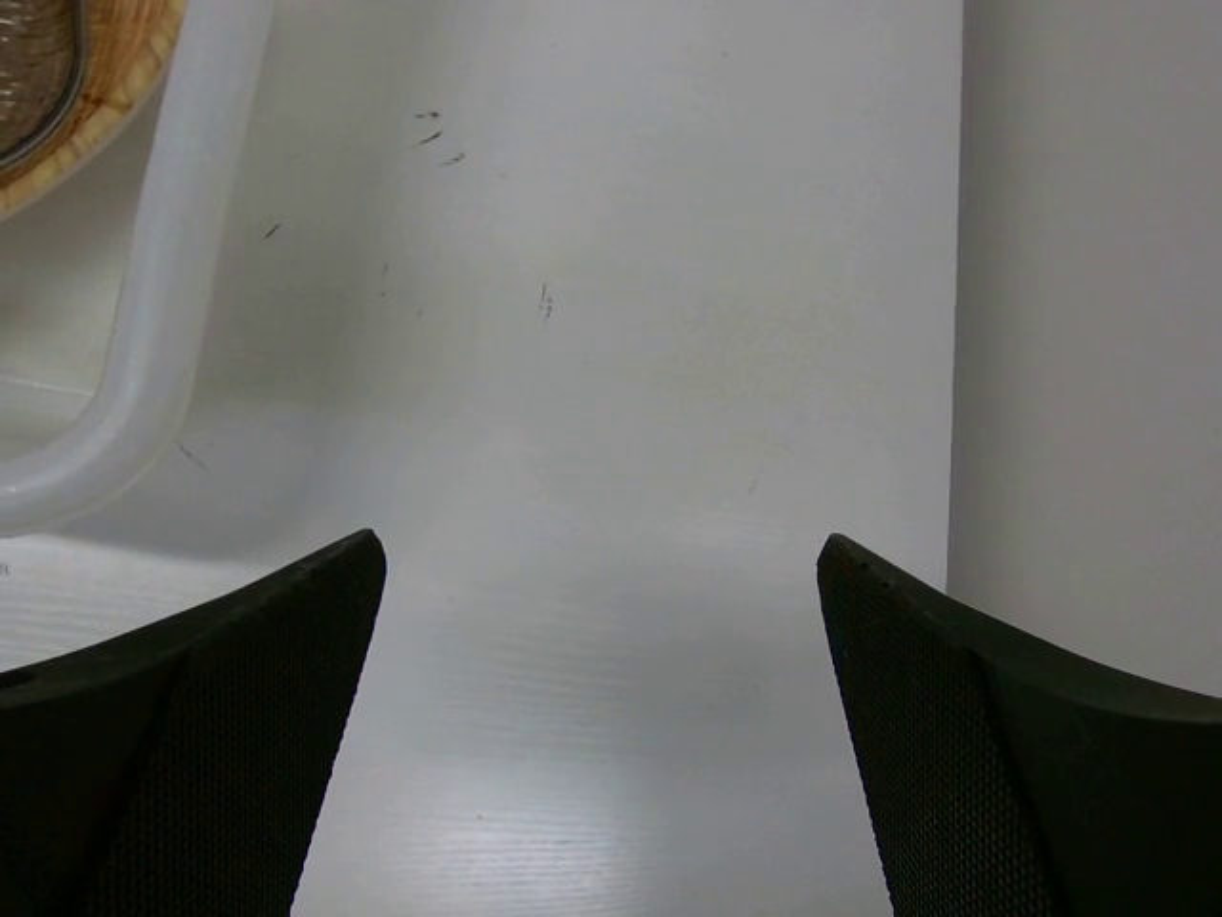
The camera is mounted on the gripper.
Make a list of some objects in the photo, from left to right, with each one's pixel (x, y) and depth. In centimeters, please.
- wooden bowl: [128, 48]; 27.2 cm
- white plastic tray: [140, 402]; 17.9 cm

